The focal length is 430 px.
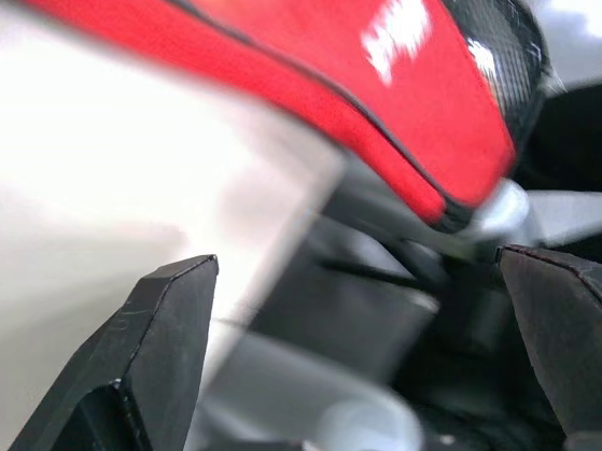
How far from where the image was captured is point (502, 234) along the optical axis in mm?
328

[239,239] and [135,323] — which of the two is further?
[239,239]

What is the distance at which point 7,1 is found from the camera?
0.334 ft

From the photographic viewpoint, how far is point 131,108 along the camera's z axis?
0.12 m

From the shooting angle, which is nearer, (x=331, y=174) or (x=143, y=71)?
(x=143, y=71)

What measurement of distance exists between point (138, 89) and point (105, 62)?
11 millimetres

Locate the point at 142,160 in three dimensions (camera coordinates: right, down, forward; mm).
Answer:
(-45, -19, 122)

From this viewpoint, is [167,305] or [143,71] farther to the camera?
[143,71]

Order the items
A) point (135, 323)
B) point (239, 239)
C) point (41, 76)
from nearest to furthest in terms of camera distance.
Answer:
point (135, 323), point (41, 76), point (239, 239)

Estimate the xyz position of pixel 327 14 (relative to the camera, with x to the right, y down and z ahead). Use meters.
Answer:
(0.008, -0.066, 0.130)

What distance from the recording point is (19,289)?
0.347ft

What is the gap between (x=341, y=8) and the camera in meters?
0.13

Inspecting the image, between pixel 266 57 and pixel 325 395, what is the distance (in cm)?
24.4

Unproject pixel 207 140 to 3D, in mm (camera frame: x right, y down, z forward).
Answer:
(-30, -27, 134)

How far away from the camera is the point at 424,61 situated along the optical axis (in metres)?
0.15

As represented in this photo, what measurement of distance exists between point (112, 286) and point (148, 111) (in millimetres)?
51

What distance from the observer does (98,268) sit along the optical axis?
115 millimetres

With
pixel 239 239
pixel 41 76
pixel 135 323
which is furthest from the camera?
pixel 239 239

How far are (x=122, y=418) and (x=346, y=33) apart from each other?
0.12 metres

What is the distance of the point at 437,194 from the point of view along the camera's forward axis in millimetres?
158

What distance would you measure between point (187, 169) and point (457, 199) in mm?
101

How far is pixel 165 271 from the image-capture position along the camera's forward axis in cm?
8.8
